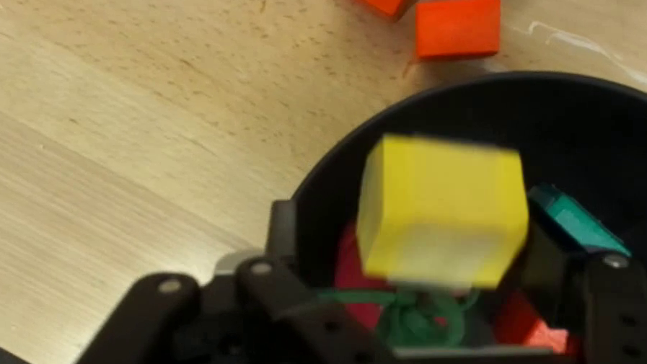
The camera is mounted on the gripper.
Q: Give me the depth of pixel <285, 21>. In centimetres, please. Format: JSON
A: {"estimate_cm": 23.2}
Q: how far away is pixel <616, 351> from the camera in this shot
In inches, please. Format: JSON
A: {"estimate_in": 3.3}
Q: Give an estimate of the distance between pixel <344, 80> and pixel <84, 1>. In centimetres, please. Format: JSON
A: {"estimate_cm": 12.4}
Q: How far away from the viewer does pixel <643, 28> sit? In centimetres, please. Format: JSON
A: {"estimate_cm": 21.0}
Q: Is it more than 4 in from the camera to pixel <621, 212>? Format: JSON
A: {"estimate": true}
